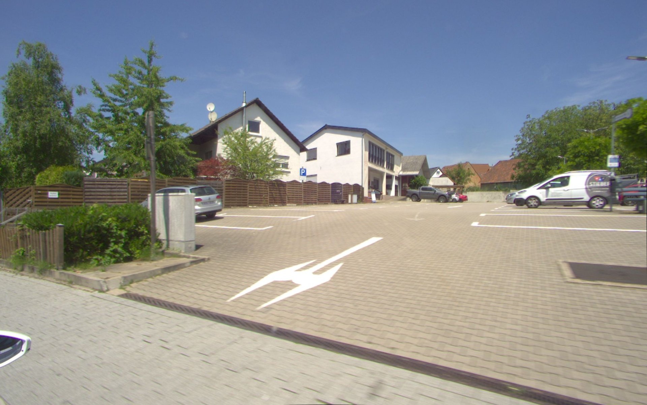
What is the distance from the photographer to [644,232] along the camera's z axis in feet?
24.7

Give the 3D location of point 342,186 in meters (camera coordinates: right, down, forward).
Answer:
(1.68, -1.99, 30.25)

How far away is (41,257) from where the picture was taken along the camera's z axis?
6886 mm

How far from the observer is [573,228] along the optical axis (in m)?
8.39

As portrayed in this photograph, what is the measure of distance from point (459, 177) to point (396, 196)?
909 inches

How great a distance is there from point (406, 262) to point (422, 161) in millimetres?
48851

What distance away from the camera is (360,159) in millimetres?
34398

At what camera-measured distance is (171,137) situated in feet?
82.1

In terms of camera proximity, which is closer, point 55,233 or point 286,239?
point 55,233

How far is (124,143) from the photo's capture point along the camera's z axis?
71.8ft

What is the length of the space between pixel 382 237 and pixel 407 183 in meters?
42.3

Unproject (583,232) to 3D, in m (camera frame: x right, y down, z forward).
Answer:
(6.18, 0.54, 7.89)

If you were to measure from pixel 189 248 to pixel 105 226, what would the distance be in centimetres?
178

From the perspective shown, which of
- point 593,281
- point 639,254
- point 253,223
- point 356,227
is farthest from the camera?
point 253,223

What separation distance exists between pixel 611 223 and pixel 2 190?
21.3 m

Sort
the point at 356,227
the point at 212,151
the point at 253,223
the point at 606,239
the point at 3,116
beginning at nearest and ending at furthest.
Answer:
the point at 606,239
the point at 356,227
the point at 253,223
the point at 3,116
the point at 212,151

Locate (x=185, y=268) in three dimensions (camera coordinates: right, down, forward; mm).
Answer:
(-2742, 1149, 6577)

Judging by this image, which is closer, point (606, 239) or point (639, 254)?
point (639, 254)

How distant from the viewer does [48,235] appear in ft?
22.0

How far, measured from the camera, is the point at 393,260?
6292 mm

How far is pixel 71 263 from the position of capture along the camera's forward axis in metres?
6.68

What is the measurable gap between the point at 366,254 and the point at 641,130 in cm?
1088

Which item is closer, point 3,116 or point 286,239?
point 286,239
